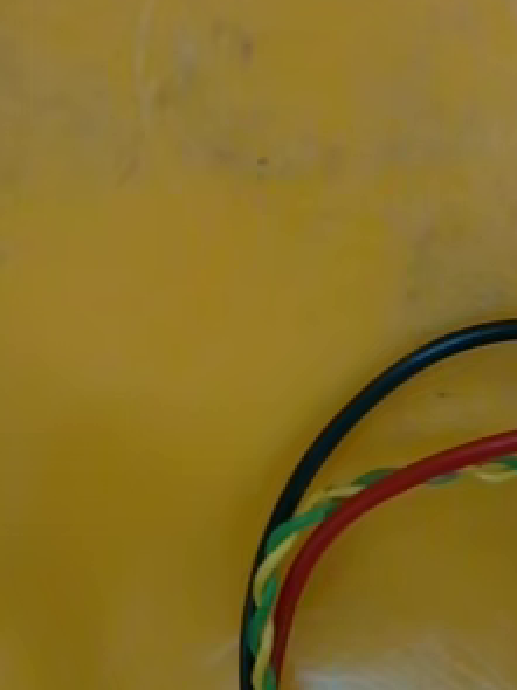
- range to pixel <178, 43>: 3 inches.
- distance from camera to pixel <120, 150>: 3 inches.
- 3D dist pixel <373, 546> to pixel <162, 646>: 1 inch.
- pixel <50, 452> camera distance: 4 inches.
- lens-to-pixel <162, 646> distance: 4 inches.
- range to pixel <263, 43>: 3 inches.
